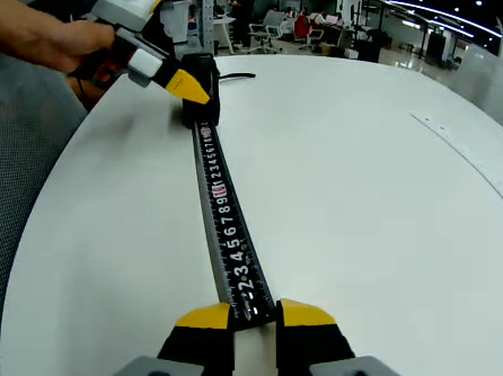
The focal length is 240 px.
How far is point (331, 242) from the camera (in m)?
0.166
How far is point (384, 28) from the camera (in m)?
4.153
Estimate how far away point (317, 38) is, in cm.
405.4
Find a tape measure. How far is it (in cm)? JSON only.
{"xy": [239, 278], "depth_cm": 12.8}
